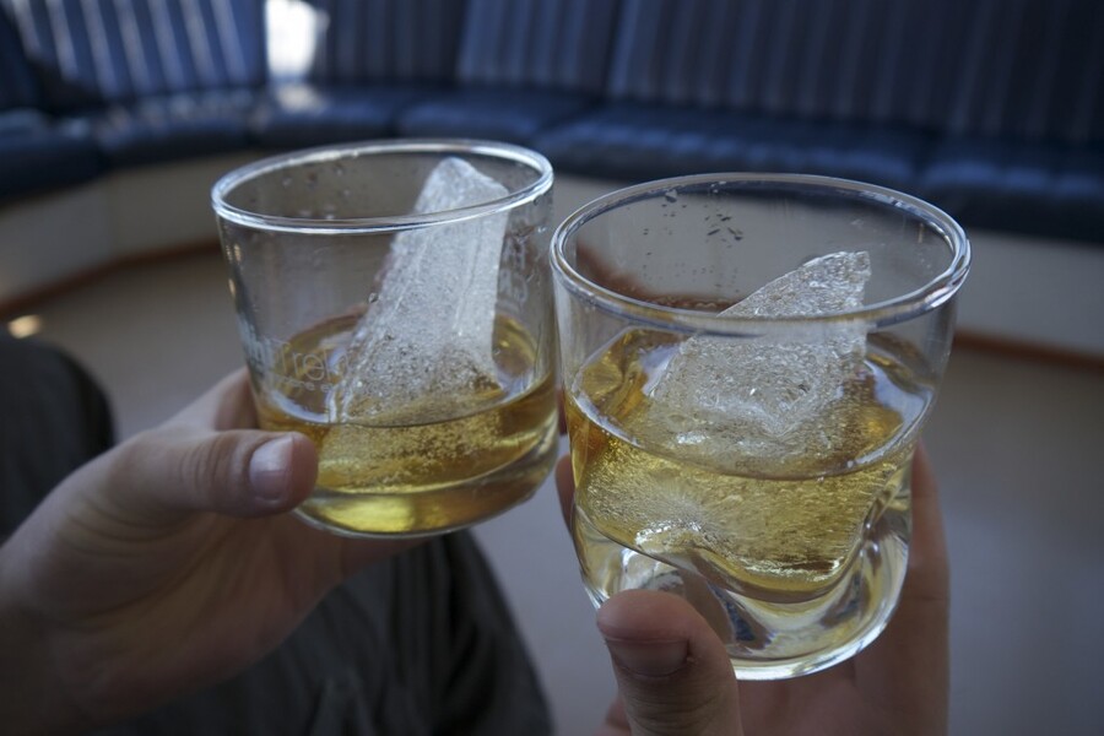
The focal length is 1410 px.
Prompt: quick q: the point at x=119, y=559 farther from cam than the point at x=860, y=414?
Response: yes

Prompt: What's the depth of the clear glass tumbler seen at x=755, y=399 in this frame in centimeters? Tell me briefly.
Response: Approximately 27.5cm.

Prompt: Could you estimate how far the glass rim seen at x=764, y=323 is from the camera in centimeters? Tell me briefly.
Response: About 25.4cm from the camera.

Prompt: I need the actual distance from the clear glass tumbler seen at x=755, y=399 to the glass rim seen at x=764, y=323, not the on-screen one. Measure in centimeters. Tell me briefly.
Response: Roughly 2.6cm.

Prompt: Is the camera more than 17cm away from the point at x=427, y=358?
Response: yes

